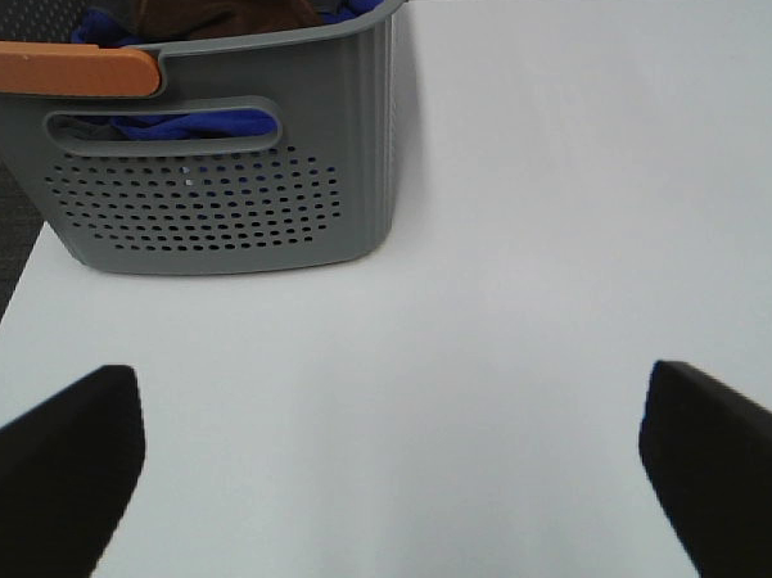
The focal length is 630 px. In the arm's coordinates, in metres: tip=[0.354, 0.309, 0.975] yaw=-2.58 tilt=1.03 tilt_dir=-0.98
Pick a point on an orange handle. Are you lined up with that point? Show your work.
Orange handle: at (70, 70)
Where the gripper would land if lowered vertically: below the picture
Gap right in the picture ≈ -0.148 m
Gap up in the picture ≈ 0.190 m
Picture right, in the arm's axes = (cos(yaw), sin(yaw)) = (cos(-2.58), sin(-2.58)) = (-0.846, -0.533)
Picture up, in the arm's axes = (-sin(yaw), cos(yaw)) = (0.533, -0.846)
Move = gap right × picture right + gap up × picture up = -0.148 × (-0.846, -0.533) + 0.190 × (0.533, -0.846) = (0.226, -0.082) m
Goal = tip + move = (0.354, 0.309) + (0.226, -0.082) = (0.580, 0.227) m
Length of the move = √(0.226² + (-0.082)²) = 0.240 m
Lined up (within 0.02 m)? 0.240 ≥ 0.02, so no
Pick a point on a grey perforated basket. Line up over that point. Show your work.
Grey perforated basket: at (230, 206)
Where the gripper would land if lowered vertically: below the picture
Gap right in the picture ≈ -0.103 m
Gap up in the picture ≈ 0.206 m
Picture right, in the arm's axes = (cos(yaw), sin(yaw)) = (cos(-2.58), sin(-2.58)) = (-0.846, -0.533)
Picture up, in the arm's axes = (-sin(yaw), cos(yaw)) = (0.533, -0.846)
Move = gap right × picture right + gap up × picture up = -0.103 × (-0.846, -0.533) + 0.206 × (0.533, -0.846) = (0.197, -0.119) m
Goal = tip + move = (0.354, 0.309) + (0.197, -0.119) = (0.551, 0.190) m
Length of the move = √(0.197² + (-0.119)²) = 0.230 m
Lined up before the move (within 0.02 m)? 0.230 ≥ 0.02, so no
